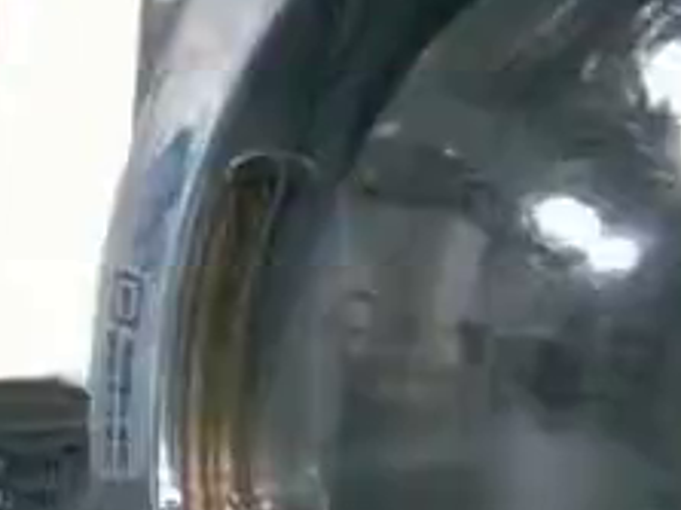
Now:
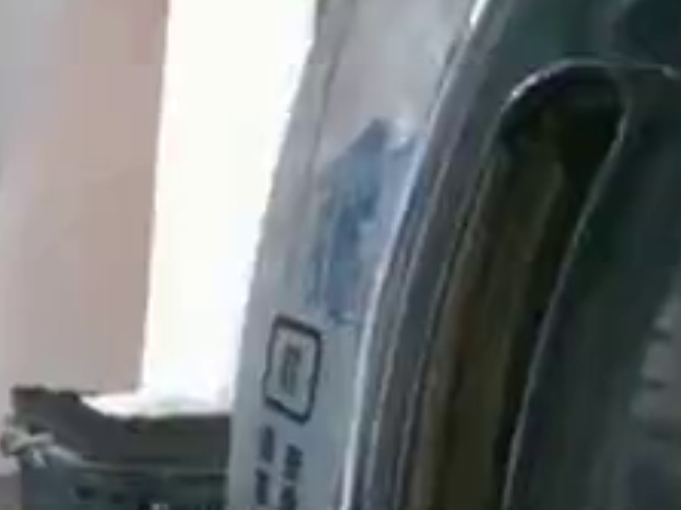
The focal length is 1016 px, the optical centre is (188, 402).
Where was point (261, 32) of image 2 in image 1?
[79, 33]
